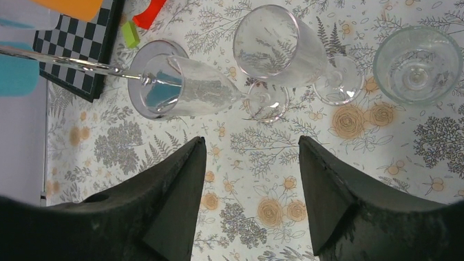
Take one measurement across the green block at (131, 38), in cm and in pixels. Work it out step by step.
Physical size ≈ 5.6 cm
Endpoints: (126, 22), (134, 48)
Size in pixels = √((134 − 126)² + (48 − 22)²) = 27 px
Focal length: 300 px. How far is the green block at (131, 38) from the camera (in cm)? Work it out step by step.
Distance = focal length × physical size ÷ size in pixels = 300 × 5.6 ÷ 27 = 62.2 cm
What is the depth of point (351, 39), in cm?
38.6
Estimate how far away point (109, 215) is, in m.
0.053
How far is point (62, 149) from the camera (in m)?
0.701
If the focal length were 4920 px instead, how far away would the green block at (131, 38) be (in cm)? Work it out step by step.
Distance = focal length × physical size ÷ size in pixels = 4920 × 5.6 ÷ 27 = 1020.4 cm
